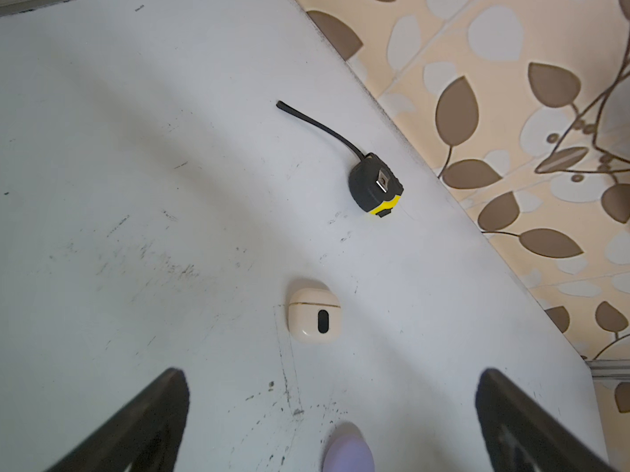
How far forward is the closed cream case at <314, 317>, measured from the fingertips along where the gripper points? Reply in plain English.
Still 13.7 cm.
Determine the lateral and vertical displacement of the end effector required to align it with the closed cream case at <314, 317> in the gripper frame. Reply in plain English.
Go 1.7 cm left and 10.7 cm down.
